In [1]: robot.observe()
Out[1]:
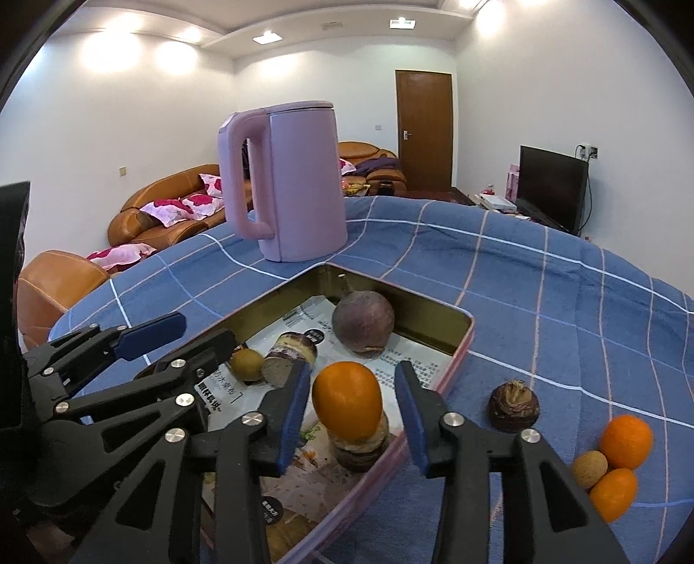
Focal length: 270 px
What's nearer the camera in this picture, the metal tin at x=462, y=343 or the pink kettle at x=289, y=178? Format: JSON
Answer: {"result": "metal tin"}
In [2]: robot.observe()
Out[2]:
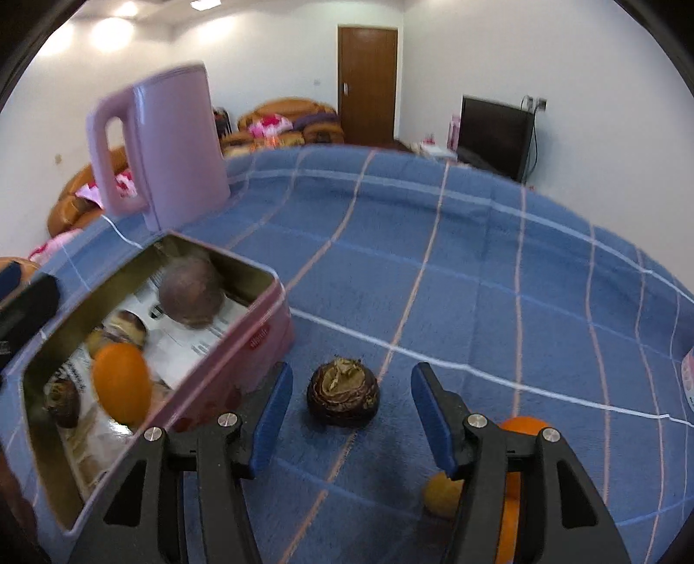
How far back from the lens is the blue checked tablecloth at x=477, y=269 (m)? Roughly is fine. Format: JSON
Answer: {"result_m": 0.22}
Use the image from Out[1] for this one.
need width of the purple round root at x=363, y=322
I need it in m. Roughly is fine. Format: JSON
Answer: {"result_m": 0.05}
